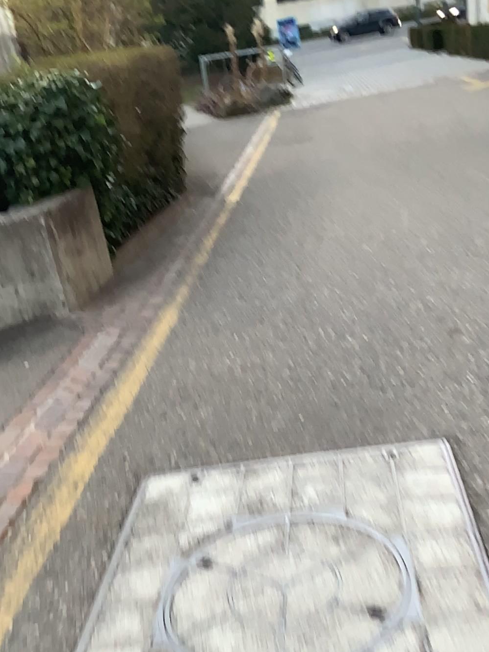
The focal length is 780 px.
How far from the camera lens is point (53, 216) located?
196 inches

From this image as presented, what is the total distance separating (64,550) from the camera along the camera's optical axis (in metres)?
2.47

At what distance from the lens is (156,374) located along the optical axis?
3860 millimetres

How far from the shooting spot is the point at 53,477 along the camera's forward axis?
117 inches

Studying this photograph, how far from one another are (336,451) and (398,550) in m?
0.65

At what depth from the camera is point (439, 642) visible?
1794mm

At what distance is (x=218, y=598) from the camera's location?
2.08 metres

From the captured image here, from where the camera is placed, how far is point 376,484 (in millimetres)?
2488

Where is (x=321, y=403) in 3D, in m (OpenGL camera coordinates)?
(0.31, -0.32, -3.17)

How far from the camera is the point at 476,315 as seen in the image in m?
3.78

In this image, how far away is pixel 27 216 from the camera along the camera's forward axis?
4.86 m

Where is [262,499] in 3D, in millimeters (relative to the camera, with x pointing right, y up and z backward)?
(59, -563, -2516)

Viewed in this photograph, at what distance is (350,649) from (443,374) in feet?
5.32

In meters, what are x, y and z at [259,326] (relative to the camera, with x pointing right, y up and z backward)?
(0.08, 0.00, -4.22)
